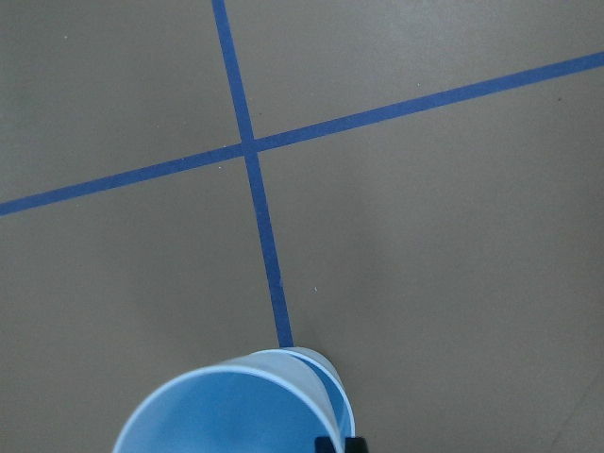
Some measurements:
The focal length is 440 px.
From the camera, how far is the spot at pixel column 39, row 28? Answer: I'd say 36.2cm.
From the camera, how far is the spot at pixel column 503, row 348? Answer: I'd say 28.3cm.
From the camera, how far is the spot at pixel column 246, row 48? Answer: I'd say 33.4cm.
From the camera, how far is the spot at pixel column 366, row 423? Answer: I'd say 28.9cm.
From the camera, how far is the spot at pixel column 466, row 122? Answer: I'd say 30.3cm.
